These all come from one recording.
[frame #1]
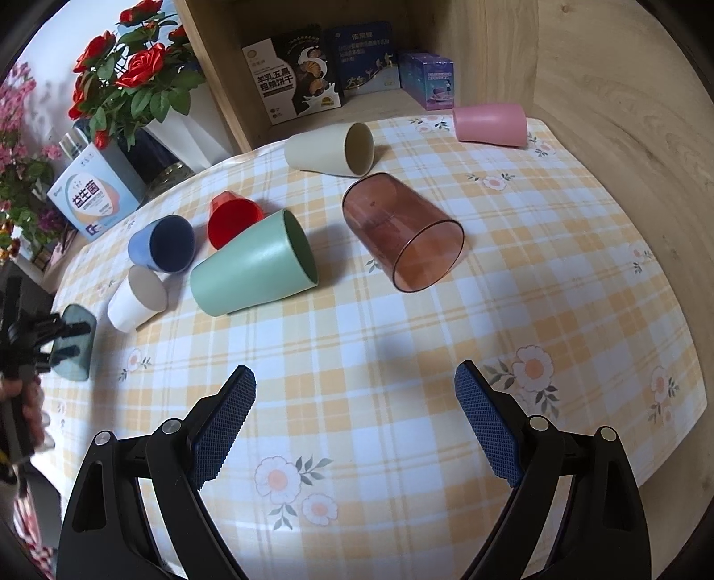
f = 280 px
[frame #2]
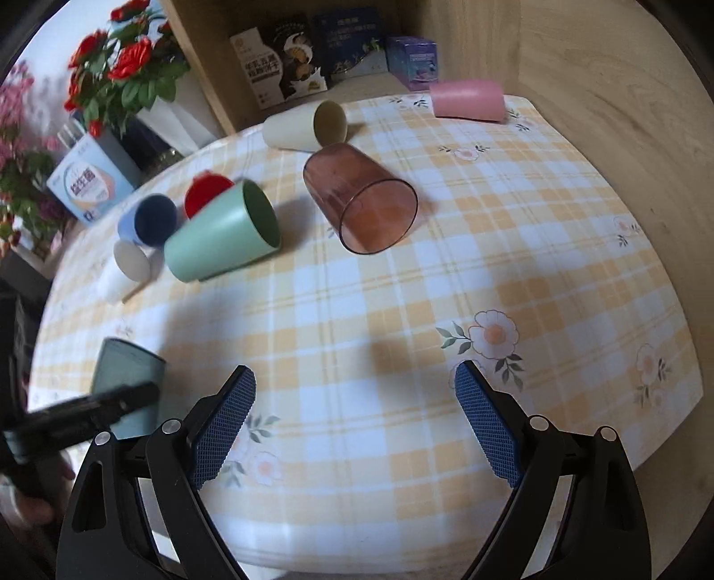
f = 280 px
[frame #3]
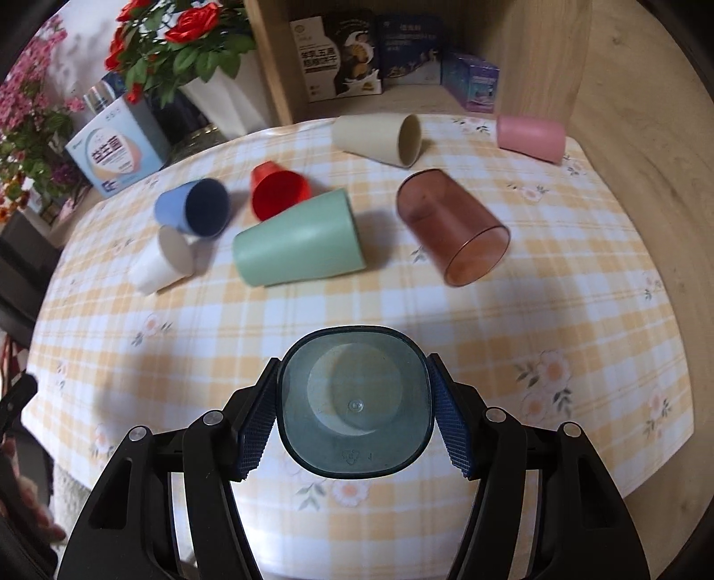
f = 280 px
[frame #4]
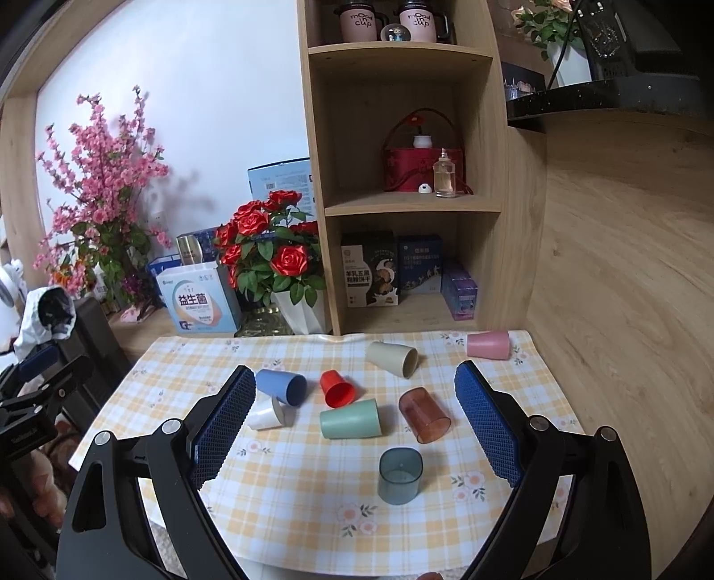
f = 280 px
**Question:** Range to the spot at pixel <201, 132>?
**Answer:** 816 mm

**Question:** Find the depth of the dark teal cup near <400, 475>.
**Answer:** 361 mm

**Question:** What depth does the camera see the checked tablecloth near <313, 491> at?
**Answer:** 379 mm

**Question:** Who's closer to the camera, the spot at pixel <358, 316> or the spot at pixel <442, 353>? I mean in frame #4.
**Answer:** the spot at pixel <442, 353>

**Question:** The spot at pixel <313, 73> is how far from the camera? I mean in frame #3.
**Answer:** 465 mm

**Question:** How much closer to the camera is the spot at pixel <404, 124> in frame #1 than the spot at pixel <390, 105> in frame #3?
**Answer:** 86 mm

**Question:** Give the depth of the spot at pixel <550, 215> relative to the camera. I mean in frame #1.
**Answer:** 251 mm

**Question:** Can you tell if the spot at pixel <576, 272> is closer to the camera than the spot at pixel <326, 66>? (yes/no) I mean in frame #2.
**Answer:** yes

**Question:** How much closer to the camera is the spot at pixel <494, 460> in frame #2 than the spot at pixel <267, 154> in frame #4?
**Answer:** 795 mm

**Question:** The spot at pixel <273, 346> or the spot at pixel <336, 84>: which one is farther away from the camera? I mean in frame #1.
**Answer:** the spot at pixel <336, 84>

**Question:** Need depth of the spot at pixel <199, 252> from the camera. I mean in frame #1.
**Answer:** 317 mm

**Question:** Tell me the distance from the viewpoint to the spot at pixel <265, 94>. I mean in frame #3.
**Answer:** 370 mm

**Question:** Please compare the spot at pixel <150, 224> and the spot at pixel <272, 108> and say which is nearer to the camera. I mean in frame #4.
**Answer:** the spot at pixel <272, 108>

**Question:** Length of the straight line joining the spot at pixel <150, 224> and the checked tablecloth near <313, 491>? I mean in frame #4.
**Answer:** 1263 mm

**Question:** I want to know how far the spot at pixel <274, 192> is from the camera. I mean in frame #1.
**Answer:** 350 mm

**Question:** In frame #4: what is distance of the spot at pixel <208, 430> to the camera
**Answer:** 72 mm

